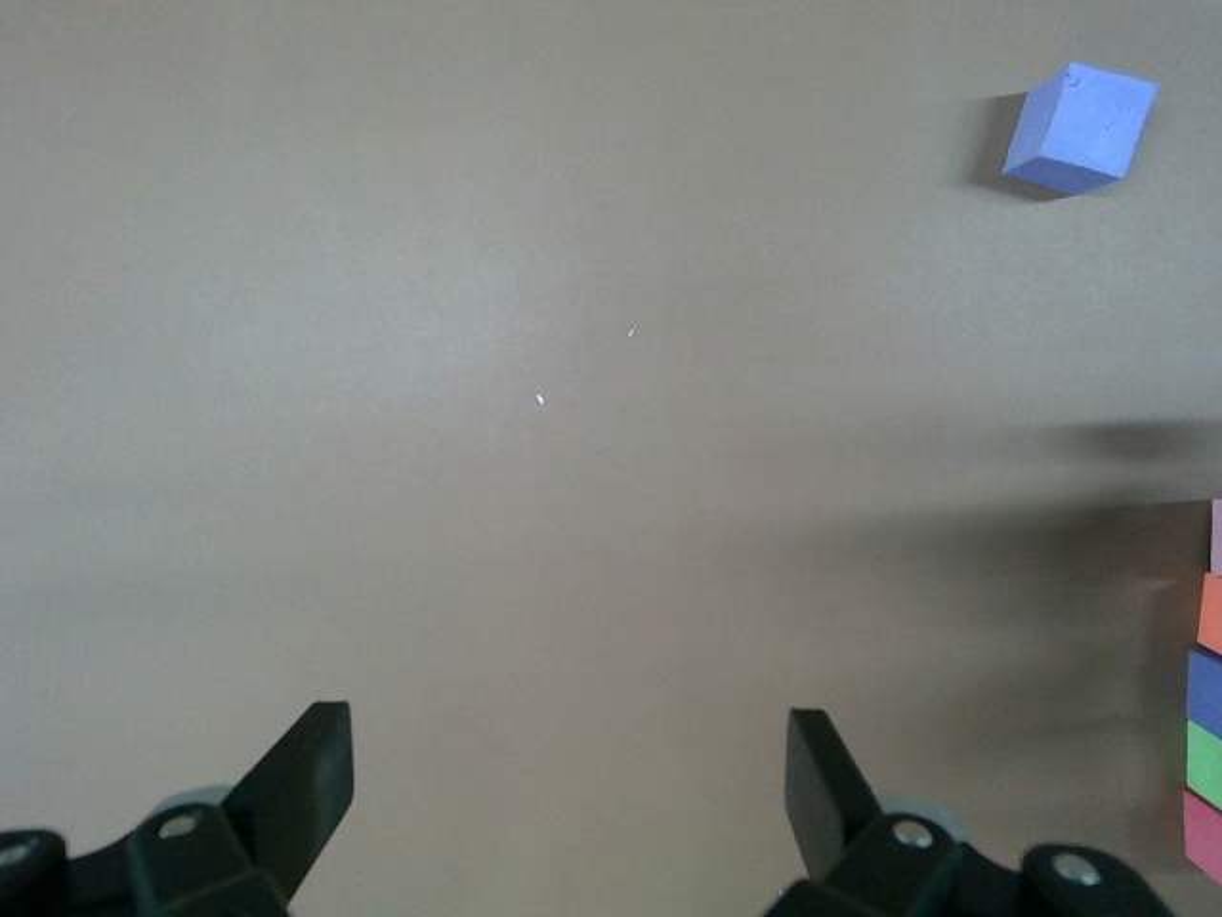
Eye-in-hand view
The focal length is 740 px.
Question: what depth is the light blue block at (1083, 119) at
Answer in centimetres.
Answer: Approx. 49.2 cm

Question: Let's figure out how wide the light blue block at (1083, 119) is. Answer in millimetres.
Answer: Approx. 79 mm

